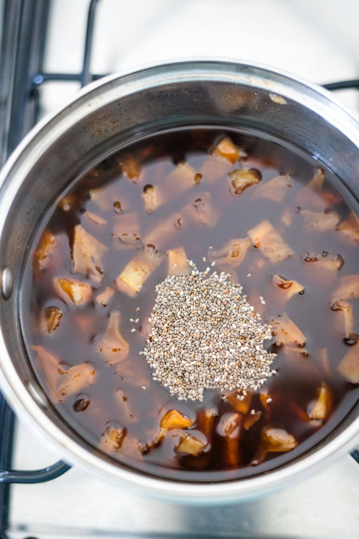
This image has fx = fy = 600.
pixel 144,238 to the chia seed pile located at 205,336 dist (inches):
2
nearer to lens (pixel 156,44 / pixel 6,179):
pixel 6,179
the chia seed pile depth from viewpoint (inches):
11
the fruit chunk located at 63,375 distance to camera (inches):
10
